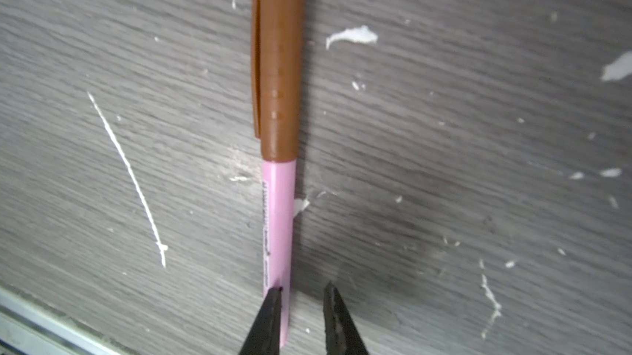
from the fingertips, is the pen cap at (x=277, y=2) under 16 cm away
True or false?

True.

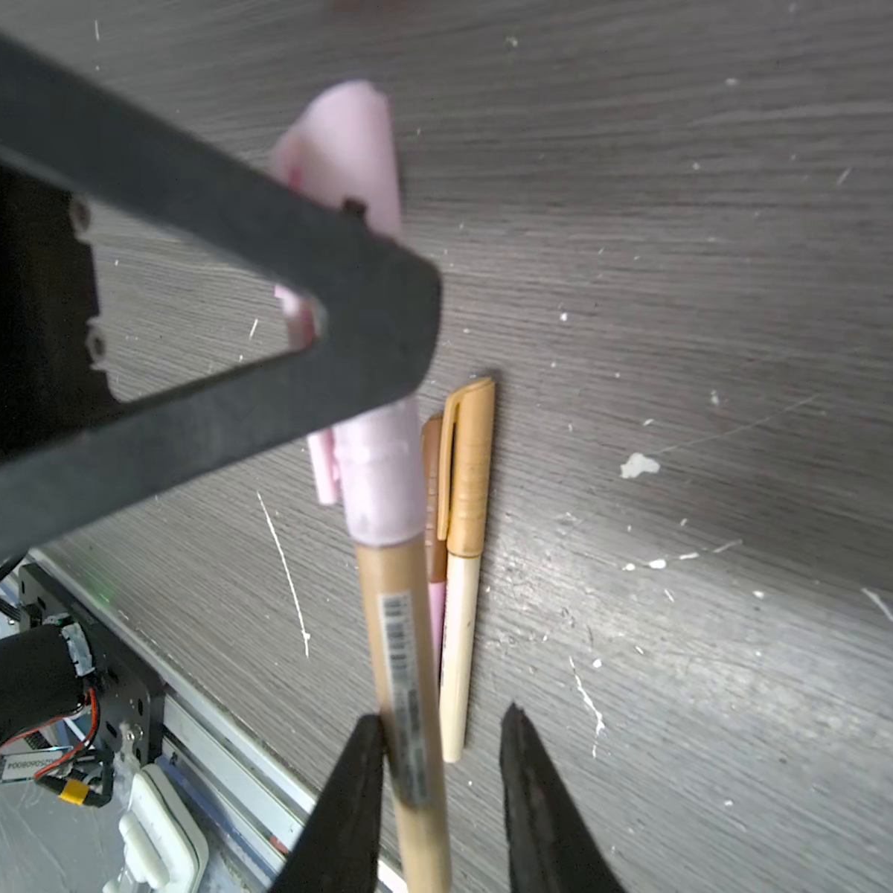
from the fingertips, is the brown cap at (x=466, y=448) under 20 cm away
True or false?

True.

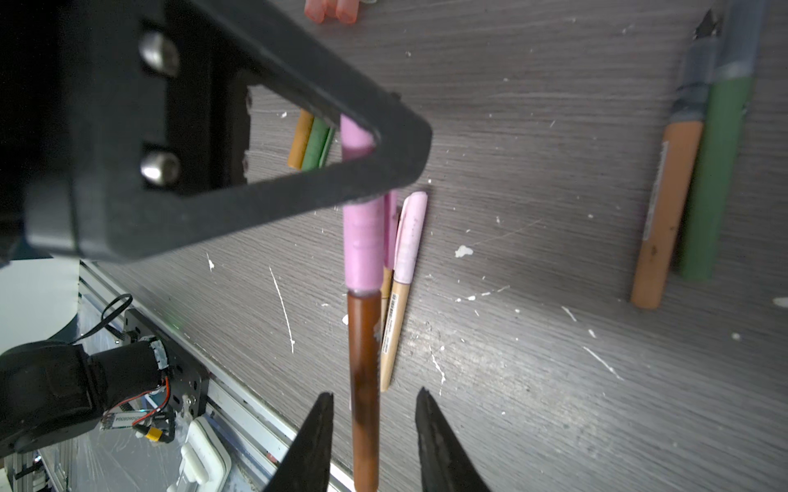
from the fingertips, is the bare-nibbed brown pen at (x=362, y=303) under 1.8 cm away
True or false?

False.

